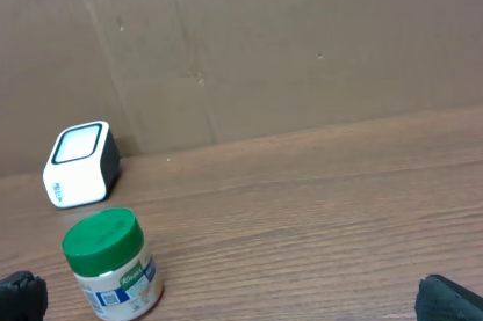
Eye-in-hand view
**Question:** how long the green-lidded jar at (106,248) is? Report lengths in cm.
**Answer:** 10.0 cm

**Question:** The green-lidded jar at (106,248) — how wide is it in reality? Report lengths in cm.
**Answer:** 6.1 cm

